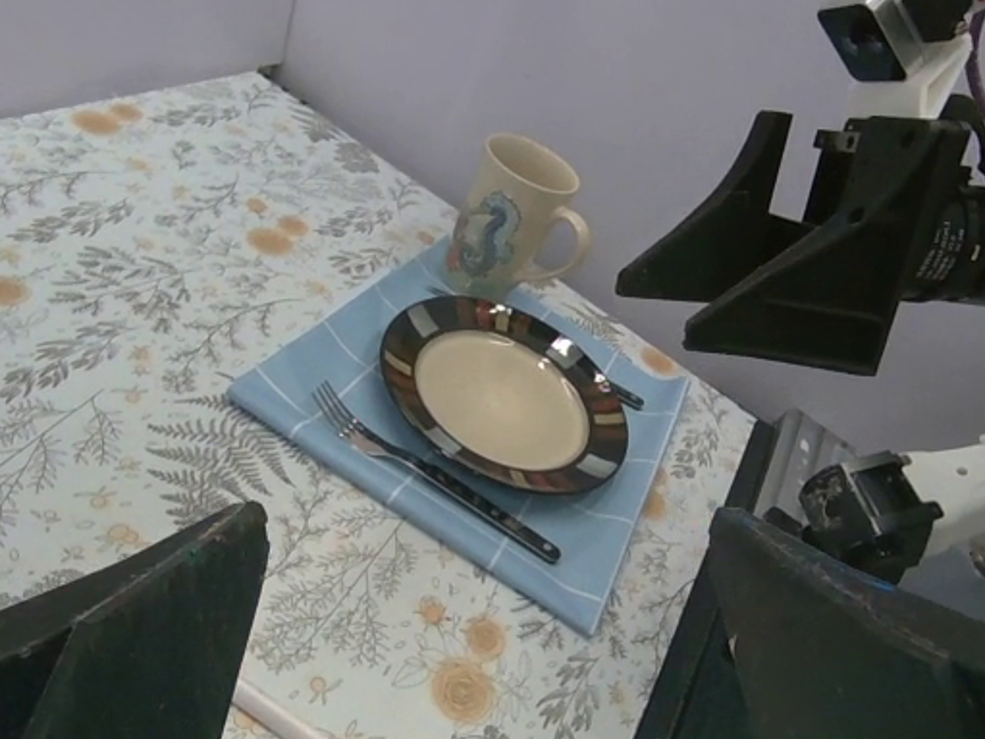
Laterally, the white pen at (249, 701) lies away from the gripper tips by 13 centimetres left.
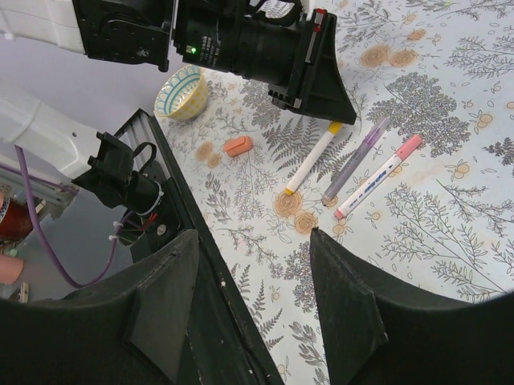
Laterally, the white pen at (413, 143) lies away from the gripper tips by 17 centimetres right.
